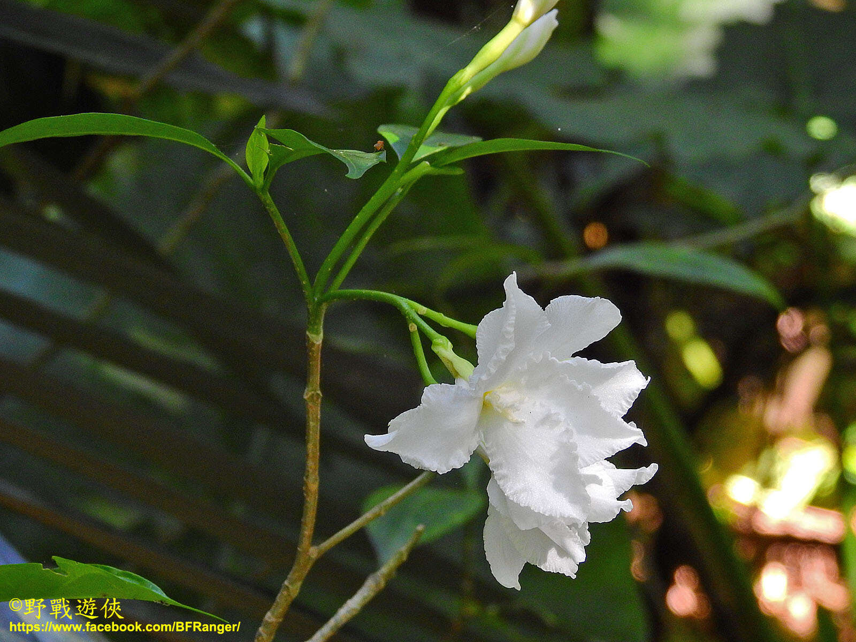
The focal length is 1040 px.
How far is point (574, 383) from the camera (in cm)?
14.9
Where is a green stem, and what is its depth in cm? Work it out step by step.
Position in the image: (385, 186)
Endpoints: (315, 289), (459, 72)
Size in pixels = √((459 − 315)² + (289 − 72)²) = 260 px
True size ≈ 3.8 cm
Distance = focal length × true size ÷ size in pixels = 1040 × 3.8 ÷ 260 = 15.2 cm
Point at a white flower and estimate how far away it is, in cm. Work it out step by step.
Position in the image: (533, 428)
Endpoints: (514, 276), (517, 585)
Size in pixels = √((517 − 514)² + (585 − 276)²) = 309 px
True size ≈ 4.5 cm
Distance = focal length × true size ÷ size in pixels = 1040 × 4.5 ÷ 309 = 15.1 cm
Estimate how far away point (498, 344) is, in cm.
14.5
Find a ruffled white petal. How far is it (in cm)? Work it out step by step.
Position in the image: (533, 446)
Endpoints: (521, 374), (559, 518)
Size in pixels = √((559 − 521)² + (518 − 374)²) = 149 px
True size ≈ 2.1 cm
Distance = focal length × true size ÷ size in pixels = 1040 × 2.1 ÷ 149 = 14.7 cm
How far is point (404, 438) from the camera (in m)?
0.143
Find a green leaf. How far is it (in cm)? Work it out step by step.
Position in the image: (513, 146)
Endpoints: (435, 157), (647, 163)
Size in pixels = √((647 − 435)² + (163 − 157)²) = 212 px
True size ≈ 3.2 cm
Distance = focal length × true size ÷ size in pixels = 1040 × 3.2 ÷ 212 = 15.7 cm
